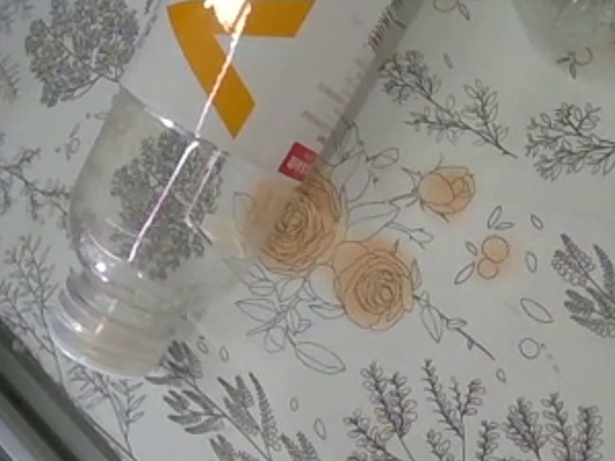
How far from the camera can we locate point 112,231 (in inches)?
10.01

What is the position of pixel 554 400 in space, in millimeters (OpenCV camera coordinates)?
(72, 49, 228)

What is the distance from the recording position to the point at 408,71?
0.901 ft

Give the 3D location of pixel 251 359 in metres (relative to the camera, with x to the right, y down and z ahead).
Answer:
(-0.020, 0.046, 0.284)

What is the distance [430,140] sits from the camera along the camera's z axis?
0.265 metres

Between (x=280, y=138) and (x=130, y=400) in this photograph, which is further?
(x=130, y=400)

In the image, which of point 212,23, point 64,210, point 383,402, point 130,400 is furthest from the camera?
point 64,210

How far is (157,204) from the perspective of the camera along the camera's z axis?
0.248 meters

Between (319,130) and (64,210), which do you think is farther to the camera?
(64,210)

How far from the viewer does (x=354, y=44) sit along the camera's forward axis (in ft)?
0.797

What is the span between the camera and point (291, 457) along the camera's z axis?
26.8cm

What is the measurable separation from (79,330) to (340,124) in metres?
0.112

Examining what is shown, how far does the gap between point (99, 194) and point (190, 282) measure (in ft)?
0.130

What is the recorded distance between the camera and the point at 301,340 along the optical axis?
275 mm

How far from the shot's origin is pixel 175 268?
25.7cm

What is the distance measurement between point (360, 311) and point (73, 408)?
0.135 metres

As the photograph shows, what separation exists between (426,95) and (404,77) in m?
0.011

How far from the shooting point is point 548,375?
230 mm

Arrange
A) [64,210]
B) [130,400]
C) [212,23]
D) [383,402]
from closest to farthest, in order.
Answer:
[212,23], [383,402], [130,400], [64,210]

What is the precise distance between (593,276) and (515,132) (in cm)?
5.2

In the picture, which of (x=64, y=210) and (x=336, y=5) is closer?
(x=336, y=5)

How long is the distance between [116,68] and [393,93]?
0.433 feet

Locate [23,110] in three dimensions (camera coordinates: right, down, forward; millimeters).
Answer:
(-128, -54, 371)
